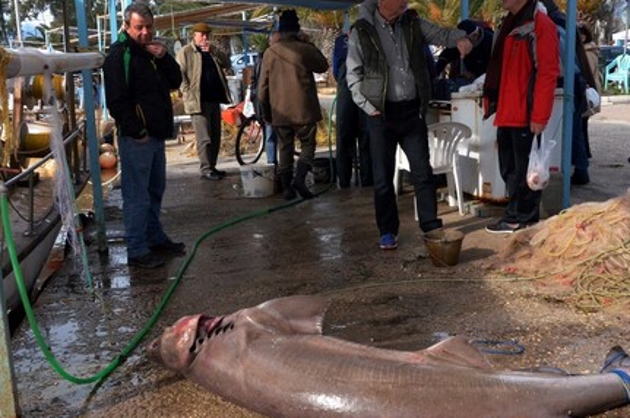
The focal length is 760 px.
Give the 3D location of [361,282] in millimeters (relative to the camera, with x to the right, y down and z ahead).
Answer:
(353, 556, 5723)

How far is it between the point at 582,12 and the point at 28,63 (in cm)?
2449

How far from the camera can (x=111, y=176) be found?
1387 centimetres

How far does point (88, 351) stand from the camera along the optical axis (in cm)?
467

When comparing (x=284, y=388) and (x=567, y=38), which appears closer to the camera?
(x=284, y=388)

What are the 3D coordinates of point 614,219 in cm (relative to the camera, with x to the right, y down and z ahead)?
(221, 8, 554)

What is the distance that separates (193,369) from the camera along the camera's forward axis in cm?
397

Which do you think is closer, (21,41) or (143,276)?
(143,276)

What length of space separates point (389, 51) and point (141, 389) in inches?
140

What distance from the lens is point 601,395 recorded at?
3.31m

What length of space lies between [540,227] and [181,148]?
1222 cm

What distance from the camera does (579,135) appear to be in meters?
8.72

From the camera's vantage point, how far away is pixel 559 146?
762cm

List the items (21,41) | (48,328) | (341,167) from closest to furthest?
(48,328) → (21,41) → (341,167)

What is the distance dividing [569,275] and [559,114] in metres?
2.46

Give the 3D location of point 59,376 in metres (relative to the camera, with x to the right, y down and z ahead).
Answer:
(-1.42, 0.93, 4.28)

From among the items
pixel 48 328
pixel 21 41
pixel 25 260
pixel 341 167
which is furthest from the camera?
pixel 341 167

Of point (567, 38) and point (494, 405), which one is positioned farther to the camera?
point (567, 38)

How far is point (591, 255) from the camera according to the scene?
544cm

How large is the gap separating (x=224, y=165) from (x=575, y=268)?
893 cm

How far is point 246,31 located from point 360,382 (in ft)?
57.4

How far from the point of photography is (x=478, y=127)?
7.87 m

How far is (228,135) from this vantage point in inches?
685
